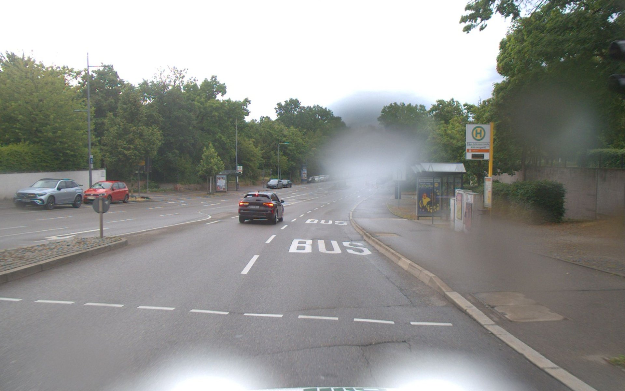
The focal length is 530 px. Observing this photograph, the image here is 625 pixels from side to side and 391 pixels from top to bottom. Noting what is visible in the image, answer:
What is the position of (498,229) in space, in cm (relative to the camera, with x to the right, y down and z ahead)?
(654, 128, 1897)

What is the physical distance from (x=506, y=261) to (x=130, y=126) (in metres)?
36.8

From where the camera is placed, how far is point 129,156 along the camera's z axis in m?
41.3

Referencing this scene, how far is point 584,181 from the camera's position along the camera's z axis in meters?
24.8

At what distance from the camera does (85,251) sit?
35.8ft

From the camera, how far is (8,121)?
40799mm

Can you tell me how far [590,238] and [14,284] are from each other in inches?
555

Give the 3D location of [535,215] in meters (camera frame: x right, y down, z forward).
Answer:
(9.09, 0.91, 21.88)

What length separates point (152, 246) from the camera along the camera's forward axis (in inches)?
531

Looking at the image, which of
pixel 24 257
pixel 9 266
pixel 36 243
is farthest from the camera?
pixel 36 243

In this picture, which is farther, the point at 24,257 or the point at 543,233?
the point at 543,233

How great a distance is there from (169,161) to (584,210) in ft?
179

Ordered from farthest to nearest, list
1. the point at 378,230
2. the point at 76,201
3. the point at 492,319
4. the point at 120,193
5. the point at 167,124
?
the point at 167,124 → the point at 120,193 → the point at 76,201 → the point at 378,230 → the point at 492,319

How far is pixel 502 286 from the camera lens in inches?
318

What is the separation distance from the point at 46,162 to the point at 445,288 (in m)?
39.7

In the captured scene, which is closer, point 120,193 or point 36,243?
point 36,243

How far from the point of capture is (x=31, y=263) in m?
8.83

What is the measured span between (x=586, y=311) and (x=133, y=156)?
39.4m

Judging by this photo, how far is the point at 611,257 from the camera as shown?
1093 centimetres

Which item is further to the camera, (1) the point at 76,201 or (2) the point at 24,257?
(1) the point at 76,201

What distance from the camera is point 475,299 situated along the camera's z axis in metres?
7.34

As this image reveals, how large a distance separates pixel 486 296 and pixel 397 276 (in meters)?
2.54

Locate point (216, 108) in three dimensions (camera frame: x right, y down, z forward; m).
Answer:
(-14.69, -11.61, 76.33)
